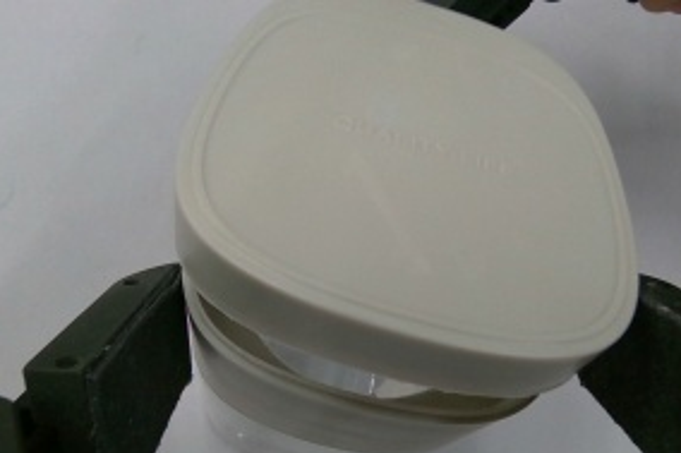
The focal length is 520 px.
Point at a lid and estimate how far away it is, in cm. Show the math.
Position in the image: (401, 180)
Endpoints: (184, 146), (630, 236)
Span in the image = √((630 - 184)² + (236 - 146)²) = 455 px
Physical span ≈ 6.9 cm
Depth = focal length · physical span / span in the image = 520 · 6.9 / 455 = 7.9 cm
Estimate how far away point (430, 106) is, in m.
0.087
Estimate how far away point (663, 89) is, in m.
0.290
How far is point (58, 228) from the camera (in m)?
0.198
